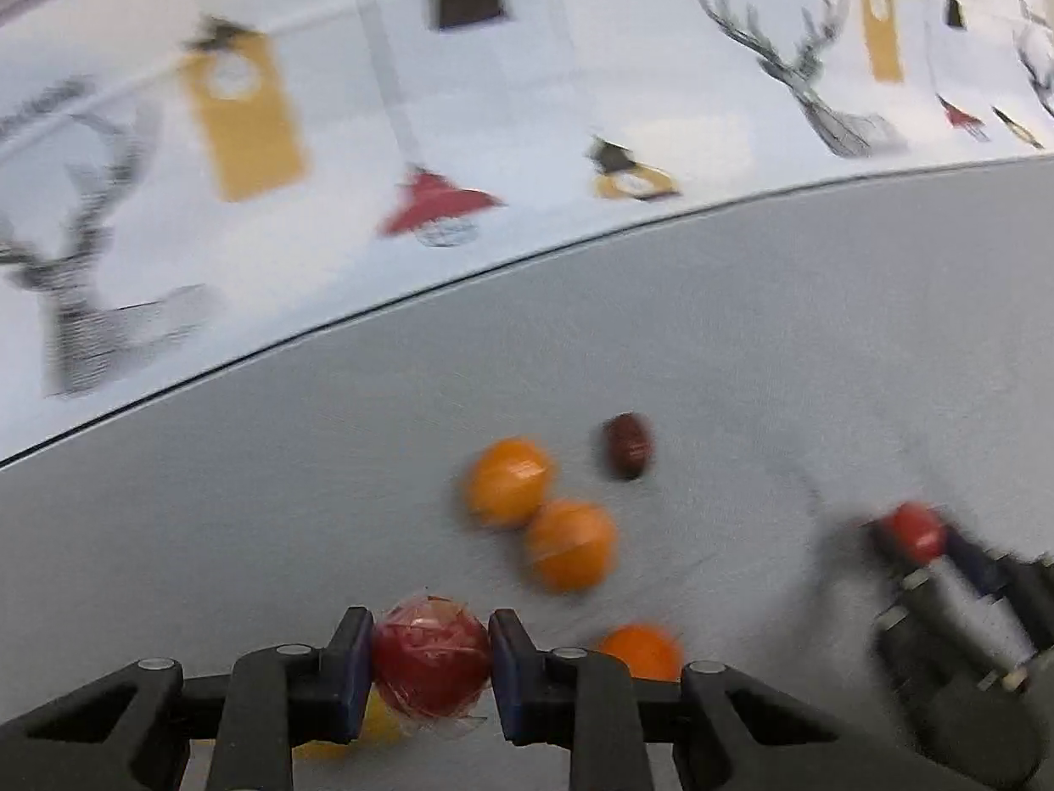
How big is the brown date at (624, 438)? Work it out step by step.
Real size ≈ 3.1 cm
Endpoints: (615, 416), (640, 478)
Size in the image = √((640 - 615)² + (478 - 416)²) = 67 px
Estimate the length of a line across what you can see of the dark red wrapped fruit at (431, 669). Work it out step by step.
Real size ≈ 2.7 cm
Endpoints: (431, 596), (431, 720)
Size in the image = 720 - 596 = 124 px
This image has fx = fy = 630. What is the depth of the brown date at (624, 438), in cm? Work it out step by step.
Depth = focal length · real size / size in the image = 630 · 3.1 / 67 = 29.1 cm
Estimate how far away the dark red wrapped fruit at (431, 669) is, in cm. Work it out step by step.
Depth = focal length · real size / size in the image = 630 · 2.7 / 124 = 13.7 cm
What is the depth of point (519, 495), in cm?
26.4
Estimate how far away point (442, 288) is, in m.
0.35
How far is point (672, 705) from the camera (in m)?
0.09
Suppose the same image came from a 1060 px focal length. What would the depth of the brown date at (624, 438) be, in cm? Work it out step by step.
Depth = focal length · real size / size in the image = 1060 · 3.1 / 67 = 49.0 cm
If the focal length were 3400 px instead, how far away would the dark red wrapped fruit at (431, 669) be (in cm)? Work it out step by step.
Depth = focal length · real size / size in the image = 3400 · 2.7 / 124 = 74.0 cm
